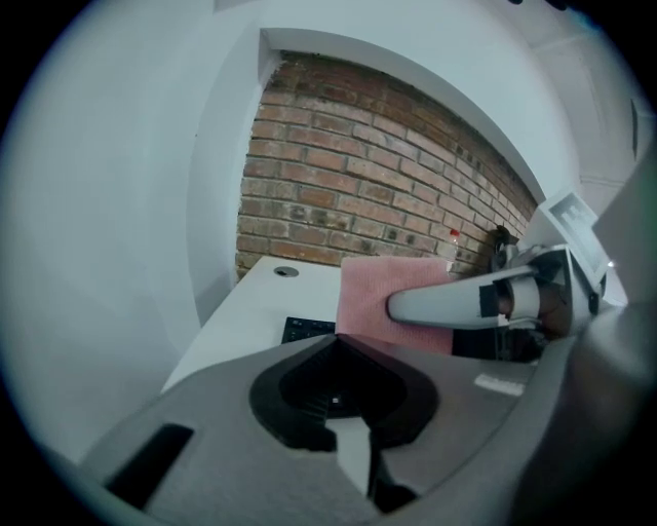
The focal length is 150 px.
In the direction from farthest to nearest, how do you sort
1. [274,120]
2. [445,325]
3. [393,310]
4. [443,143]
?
[443,143] > [274,120] > [393,310] > [445,325]

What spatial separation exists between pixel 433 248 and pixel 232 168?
73.2cm

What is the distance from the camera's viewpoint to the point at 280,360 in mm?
71

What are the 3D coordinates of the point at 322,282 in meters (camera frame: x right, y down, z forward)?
(-0.027, 0.055, 0.401)

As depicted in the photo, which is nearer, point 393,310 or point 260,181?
point 393,310

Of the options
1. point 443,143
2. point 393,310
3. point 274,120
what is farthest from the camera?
point 443,143

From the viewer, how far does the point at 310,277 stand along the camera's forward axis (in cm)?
40.6

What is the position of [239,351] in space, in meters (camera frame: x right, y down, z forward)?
(-0.120, 0.117, 0.165)

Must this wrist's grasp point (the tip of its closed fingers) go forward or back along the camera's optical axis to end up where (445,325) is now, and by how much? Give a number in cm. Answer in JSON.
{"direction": "back", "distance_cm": 2.8}

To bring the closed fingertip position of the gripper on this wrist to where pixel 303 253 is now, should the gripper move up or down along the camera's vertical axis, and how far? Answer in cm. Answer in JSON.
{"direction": "up", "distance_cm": 7.8}

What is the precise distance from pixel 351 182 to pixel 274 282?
1.178 feet

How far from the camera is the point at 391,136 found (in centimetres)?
40.6

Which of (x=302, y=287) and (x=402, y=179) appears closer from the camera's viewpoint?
(x=302, y=287)

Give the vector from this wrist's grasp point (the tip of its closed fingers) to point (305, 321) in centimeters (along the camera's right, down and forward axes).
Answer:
(-4.7, 3.2, 10.0)

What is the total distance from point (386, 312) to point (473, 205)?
753mm

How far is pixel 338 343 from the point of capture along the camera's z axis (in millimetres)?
99

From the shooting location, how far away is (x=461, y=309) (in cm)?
7.5

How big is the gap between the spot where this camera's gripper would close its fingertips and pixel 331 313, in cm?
18.3

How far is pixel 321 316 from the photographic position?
0.270 m

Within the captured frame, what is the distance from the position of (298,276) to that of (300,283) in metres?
0.033

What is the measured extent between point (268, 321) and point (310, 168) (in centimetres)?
41.2

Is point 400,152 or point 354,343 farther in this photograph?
point 400,152

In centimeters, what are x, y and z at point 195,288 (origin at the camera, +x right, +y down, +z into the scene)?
(-33.4, 6.7, 30.2)

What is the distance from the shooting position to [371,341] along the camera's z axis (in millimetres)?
95

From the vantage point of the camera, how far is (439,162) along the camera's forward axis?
1.472 feet

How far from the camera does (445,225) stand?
0.529m

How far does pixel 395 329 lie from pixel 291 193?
442mm
